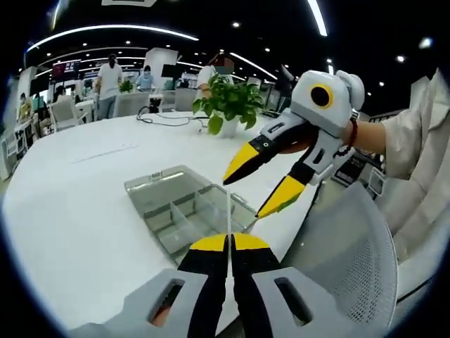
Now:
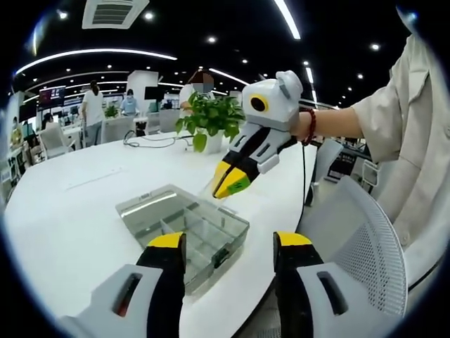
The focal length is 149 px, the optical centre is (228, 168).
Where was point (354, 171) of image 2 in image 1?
[361, 176]
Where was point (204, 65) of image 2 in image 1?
[225, 49]
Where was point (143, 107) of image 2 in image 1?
[159, 84]
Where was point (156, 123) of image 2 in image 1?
[171, 101]
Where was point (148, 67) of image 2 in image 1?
[167, 46]
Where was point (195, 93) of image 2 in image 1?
[215, 75]
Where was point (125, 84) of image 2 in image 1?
[143, 61]
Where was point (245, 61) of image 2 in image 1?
[267, 50]
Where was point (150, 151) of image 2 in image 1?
[163, 128]
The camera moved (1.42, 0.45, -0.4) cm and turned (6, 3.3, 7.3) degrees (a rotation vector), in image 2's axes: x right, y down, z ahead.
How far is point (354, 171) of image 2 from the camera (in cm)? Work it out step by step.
Match in image 1: (361, 176)
Lens distortion: too large to triangulate
Estimated depth ≈ 191.8 cm
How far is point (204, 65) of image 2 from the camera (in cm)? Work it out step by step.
Match in image 1: (225, 49)
Lens distortion: too large to triangulate
Estimated depth ≈ 440.9 cm
